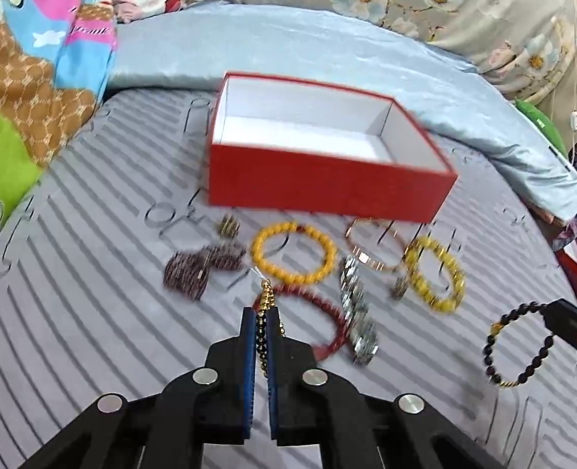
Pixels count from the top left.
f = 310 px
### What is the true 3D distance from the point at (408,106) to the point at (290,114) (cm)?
About 21.8 cm

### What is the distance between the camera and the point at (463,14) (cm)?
About 86.8 cm

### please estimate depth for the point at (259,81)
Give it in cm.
About 35.3 cm

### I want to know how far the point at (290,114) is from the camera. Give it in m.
About 0.391 m

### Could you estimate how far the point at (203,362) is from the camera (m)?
About 0.176 m

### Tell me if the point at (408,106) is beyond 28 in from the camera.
No

